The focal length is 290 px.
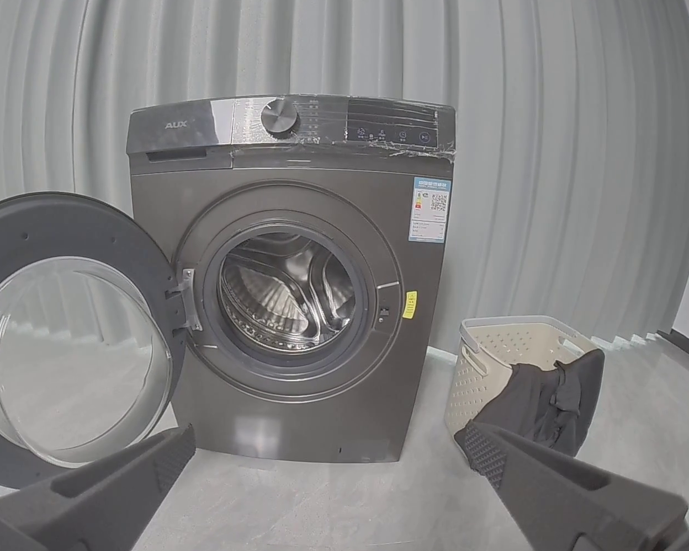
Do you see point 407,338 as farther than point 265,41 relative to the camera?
No

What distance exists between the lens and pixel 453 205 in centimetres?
108.4

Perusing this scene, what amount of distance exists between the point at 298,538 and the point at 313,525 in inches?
1.82

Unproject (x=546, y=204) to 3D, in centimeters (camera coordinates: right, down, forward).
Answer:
(86.2, -30.3, 107.3)

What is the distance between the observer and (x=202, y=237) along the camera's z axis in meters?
0.488

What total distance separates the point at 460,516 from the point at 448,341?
0.763 meters

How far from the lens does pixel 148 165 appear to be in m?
0.434

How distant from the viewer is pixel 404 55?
2.952 feet

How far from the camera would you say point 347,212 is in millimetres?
483

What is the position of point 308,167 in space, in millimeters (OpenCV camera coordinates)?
(-57, -177, 452)

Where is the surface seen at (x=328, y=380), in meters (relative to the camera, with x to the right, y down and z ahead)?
(-0.032, 0.221, 0.581)

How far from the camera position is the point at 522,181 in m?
1.012

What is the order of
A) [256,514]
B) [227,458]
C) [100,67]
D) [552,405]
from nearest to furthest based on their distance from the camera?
[256,514] → [552,405] → [227,458] → [100,67]

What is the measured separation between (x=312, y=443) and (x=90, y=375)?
0.957m

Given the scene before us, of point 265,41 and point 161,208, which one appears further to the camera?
point 265,41

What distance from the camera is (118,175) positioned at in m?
0.876

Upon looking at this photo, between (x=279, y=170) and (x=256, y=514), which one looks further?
(x=256, y=514)

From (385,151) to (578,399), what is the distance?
2.350 feet

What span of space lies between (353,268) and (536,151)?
97.7 cm

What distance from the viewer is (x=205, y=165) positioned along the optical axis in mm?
440

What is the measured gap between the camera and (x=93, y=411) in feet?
2.281

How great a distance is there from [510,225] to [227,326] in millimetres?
1094

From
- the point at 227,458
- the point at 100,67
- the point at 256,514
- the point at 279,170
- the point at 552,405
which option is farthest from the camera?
the point at 100,67
